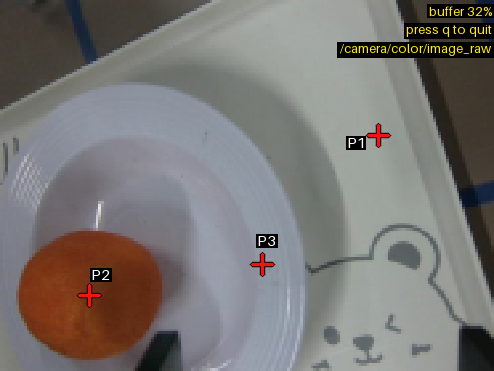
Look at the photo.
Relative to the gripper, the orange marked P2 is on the left.
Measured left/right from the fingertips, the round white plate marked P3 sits 23 millimeters left.
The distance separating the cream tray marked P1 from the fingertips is 123 millimeters.
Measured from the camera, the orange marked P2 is 237 millimeters away.
